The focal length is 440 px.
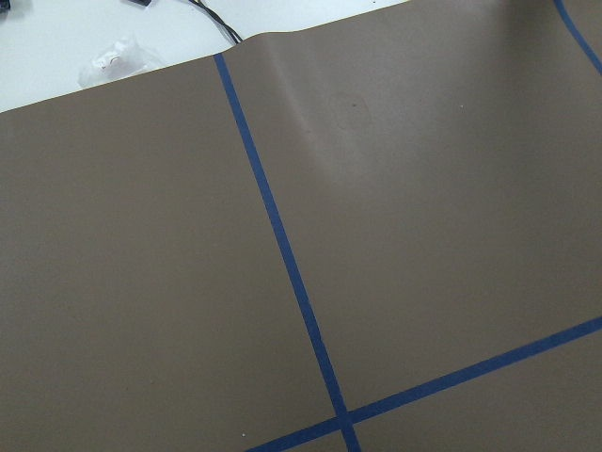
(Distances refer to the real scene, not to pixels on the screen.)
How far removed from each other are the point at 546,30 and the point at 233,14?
420 millimetres

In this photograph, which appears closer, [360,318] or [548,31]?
[360,318]

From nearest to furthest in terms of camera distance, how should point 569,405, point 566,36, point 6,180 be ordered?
point 569,405 → point 6,180 → point 566,36

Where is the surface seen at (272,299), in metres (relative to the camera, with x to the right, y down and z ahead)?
(-0.026, 0.065, 0.397)

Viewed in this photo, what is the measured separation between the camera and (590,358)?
0.376 m

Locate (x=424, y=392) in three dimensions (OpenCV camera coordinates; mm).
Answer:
(104, 138, 368)

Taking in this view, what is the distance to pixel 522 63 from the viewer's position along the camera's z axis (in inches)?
19.08

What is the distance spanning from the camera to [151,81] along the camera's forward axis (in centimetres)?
48.0

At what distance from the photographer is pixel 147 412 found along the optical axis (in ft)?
1.196

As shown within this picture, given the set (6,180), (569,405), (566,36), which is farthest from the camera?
(566,36)

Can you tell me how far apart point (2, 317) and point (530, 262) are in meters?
0.487

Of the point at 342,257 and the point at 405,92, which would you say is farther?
the point at 405,92

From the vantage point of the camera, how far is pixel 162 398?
1.208 ft

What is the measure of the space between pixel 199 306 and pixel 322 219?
0.140 meters

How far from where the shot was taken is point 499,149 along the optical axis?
0.448 m

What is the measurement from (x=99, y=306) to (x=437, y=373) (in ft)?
1.002

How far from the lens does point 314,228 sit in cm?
42.0

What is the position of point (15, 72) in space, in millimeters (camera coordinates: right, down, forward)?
(-404, -219, 615)

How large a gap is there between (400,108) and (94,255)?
34.2 centimetres

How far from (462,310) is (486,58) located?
0.941ft

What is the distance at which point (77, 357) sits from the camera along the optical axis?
1.248 feet

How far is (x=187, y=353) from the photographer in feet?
1.250

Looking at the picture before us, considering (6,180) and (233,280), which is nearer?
(233,280)
